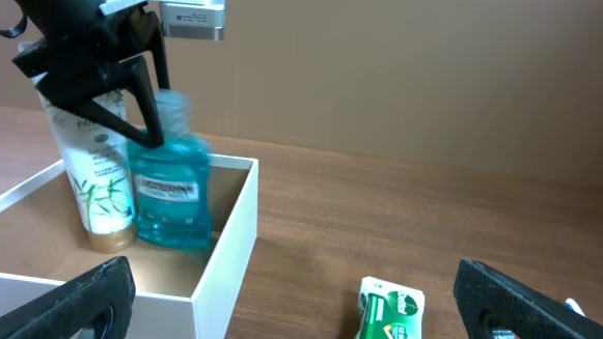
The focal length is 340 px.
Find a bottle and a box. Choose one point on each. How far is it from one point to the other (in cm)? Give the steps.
Bottle: pixel (171, 166), depth ≈ 30.9 cm
Box: pixel (34, 252), depth ≈ 30.2 cm
Gap in the image plane ≈ 14.5 cm
Depth gap = 30.9 - 30.2 = 0.7 cm
Total distance = √(gap in the image plane² + depth gap²) = √(14.5² + 0.7²) = 14.5 cm
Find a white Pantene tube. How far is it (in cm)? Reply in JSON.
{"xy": [92, 146], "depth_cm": 30.2}
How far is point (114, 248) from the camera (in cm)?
35.0
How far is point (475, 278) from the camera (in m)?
0.09
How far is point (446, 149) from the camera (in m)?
0.60
